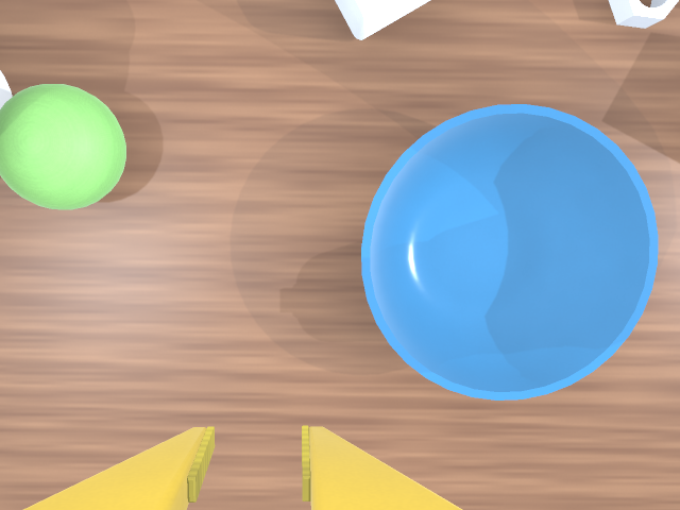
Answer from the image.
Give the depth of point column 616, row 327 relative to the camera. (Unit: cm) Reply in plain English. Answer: I'd estimate 18.9 cm.
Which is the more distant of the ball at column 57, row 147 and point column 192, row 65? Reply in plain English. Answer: Point column 192, row 65 sits farther back.
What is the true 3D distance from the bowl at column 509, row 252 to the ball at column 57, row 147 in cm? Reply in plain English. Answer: About 16.6 cm, straight-line.
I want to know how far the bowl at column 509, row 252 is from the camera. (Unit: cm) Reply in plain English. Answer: The depth is 20.8 cm.
